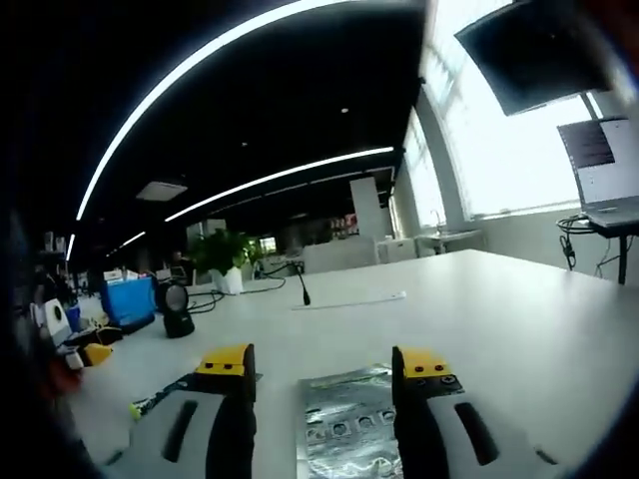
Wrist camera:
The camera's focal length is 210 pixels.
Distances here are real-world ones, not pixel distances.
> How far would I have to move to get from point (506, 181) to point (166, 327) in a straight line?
6.2 ft
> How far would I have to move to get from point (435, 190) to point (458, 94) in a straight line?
4.9 ft
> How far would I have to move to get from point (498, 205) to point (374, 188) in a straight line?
13.8 ft
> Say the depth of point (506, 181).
3.5 ft
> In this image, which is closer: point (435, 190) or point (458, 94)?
point (458, 94)
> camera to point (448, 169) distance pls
6.3 ft
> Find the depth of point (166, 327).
1.2 ft
